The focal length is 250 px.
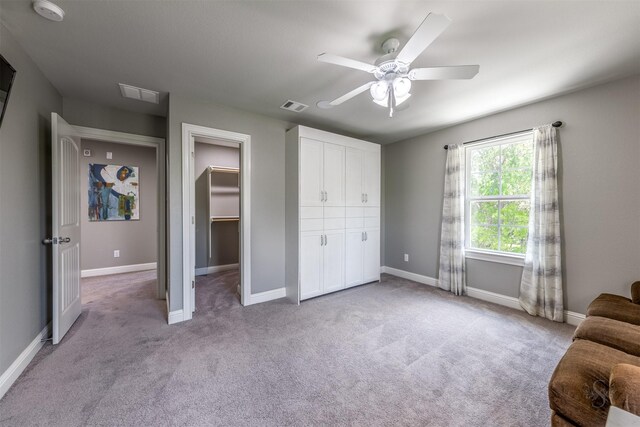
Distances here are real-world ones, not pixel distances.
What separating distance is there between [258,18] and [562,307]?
3869 mm

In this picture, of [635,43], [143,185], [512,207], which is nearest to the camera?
[635,43]

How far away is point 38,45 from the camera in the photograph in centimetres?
188

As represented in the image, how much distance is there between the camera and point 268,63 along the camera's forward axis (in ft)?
7.01

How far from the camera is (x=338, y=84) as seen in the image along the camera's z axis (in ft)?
8.13

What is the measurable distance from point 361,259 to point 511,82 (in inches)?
108

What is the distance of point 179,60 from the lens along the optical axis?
2.07 meters

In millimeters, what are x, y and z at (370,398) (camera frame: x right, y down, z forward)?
(330, 1209, 1646)

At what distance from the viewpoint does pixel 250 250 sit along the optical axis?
10.5ft

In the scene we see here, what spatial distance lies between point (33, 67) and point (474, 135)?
4.70 m

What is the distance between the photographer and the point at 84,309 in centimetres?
295

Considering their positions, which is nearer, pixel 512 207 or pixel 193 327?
pixel 193 327

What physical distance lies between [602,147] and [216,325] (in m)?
4.25

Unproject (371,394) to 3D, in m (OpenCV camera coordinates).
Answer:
(0.34, 1.21, 1.68)

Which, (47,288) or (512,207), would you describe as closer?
(47,288)

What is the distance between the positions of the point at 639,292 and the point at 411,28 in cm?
262

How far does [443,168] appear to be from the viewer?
381cm

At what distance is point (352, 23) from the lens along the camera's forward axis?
1660 millimetres

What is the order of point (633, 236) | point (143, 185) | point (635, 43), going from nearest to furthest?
point (635, 43), point (633, 236), point (143, 185)

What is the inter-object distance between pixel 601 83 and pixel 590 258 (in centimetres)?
171

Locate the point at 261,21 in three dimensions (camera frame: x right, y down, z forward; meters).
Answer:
(-0.39, -1.27, 1.66)

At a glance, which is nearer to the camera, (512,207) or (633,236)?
(633,236)

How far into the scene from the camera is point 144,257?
4.77 m
